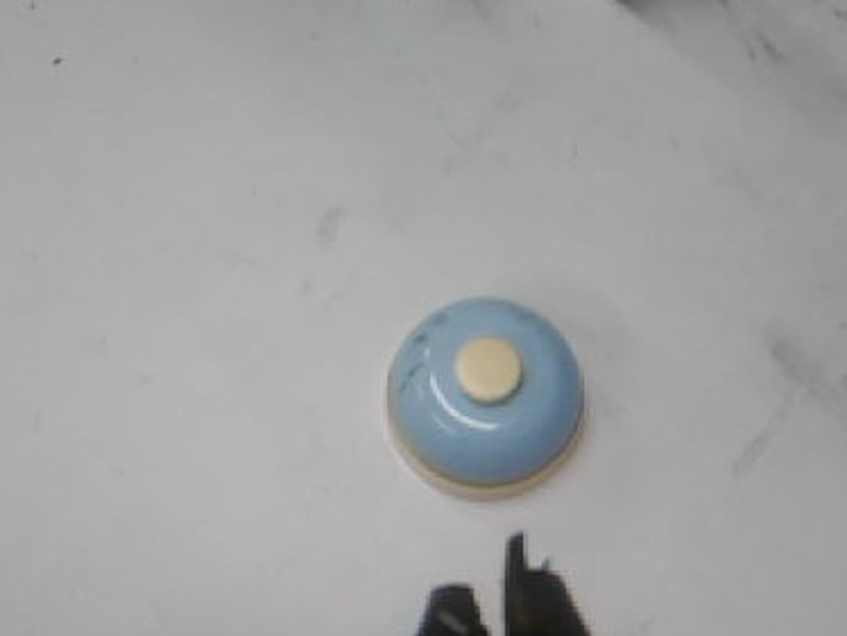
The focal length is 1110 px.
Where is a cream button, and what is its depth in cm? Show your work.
Position in the image: (490, 365)
Edges: (454, 370), (522, 370)
Apparent size = 522 − 454 = 68 px
Physical size ≈ 1.9 cm
Depth = focal length × physical size / apparent size = 1110 × 1.9 / 68 = 31.0 cm
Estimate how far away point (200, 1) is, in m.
0.394
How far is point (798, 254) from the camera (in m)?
0.376
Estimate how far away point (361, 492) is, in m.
0.347
